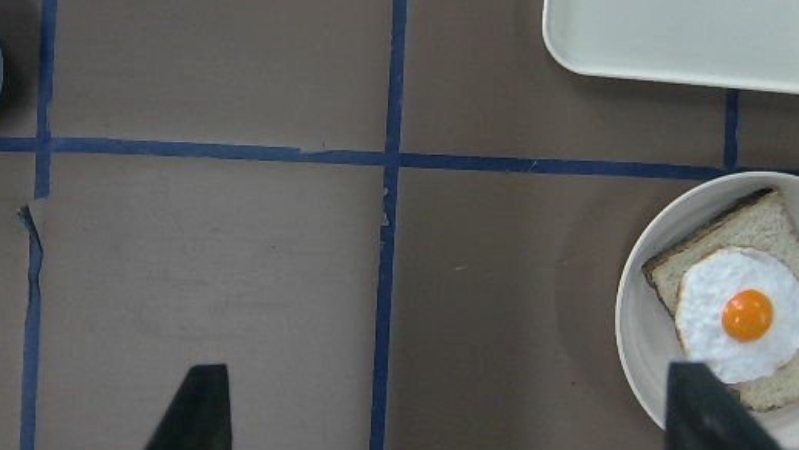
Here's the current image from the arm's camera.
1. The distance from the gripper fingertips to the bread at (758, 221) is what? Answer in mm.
406 mm.
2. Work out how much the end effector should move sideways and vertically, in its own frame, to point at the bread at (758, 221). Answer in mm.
238 mm right and 45 mm down.
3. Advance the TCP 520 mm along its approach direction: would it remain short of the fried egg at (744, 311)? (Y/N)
N.
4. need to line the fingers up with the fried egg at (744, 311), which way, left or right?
Right.
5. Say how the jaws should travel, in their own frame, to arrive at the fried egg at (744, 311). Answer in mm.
222 mm right, 101 mm down and 305 mm forward.
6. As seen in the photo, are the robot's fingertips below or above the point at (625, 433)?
Above.
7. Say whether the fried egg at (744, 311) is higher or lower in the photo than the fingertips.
Higher.
